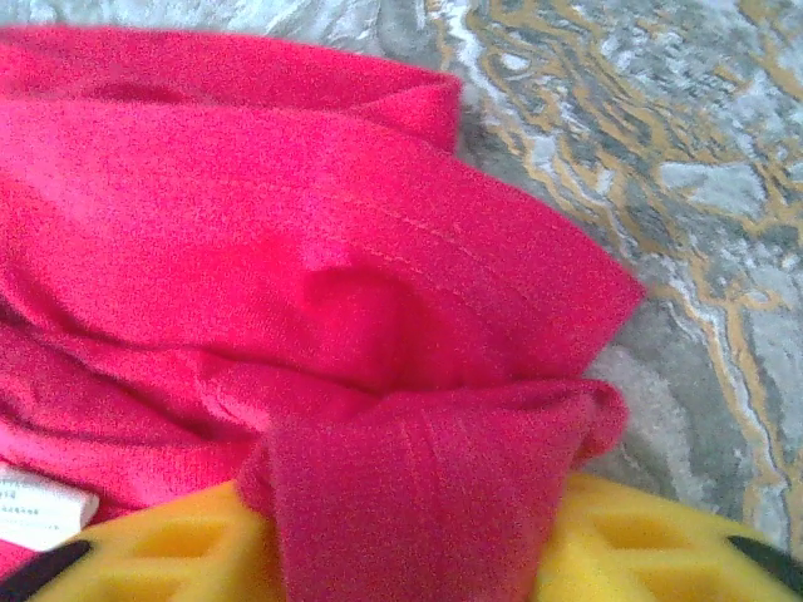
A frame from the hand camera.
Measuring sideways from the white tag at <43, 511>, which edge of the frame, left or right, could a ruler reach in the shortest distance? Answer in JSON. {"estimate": "left"}
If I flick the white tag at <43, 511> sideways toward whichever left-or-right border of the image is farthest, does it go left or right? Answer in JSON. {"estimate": "right"}
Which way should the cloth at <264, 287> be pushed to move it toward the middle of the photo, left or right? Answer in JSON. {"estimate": "right"}
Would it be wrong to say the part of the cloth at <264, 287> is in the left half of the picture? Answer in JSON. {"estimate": "no"}
